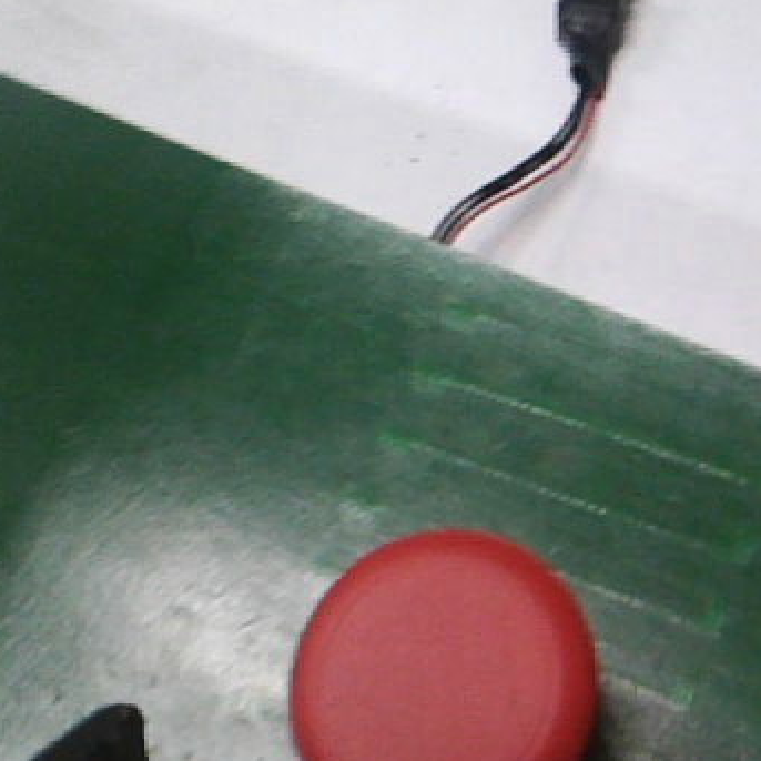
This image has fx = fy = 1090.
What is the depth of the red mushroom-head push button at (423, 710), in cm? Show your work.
True size ≈ 4.1 cm
Endpoints: (291, 729), (601, 686)
Apparent size = √((601 − 291)² + (729 − 686)²) = 313 px
Depth = focal length × true size / apparent size = 1090 × 4.1 / 313 = 14.3 cm
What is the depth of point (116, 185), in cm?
25.1
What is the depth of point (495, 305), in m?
0.232
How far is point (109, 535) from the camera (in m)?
0.224
